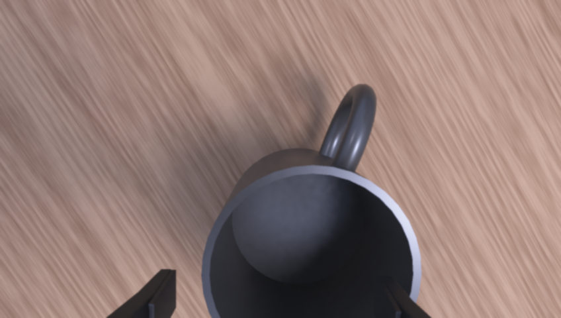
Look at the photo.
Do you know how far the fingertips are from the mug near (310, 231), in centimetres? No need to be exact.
9 cm.
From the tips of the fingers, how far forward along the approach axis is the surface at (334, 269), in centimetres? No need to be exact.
9 cm.
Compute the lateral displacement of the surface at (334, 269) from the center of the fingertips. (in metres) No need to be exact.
Right: 0.03 m.
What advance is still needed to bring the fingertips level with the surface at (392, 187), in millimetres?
95 mm.
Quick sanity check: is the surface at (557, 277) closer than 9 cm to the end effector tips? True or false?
False.
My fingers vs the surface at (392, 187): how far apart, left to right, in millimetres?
Right: 66 mm.
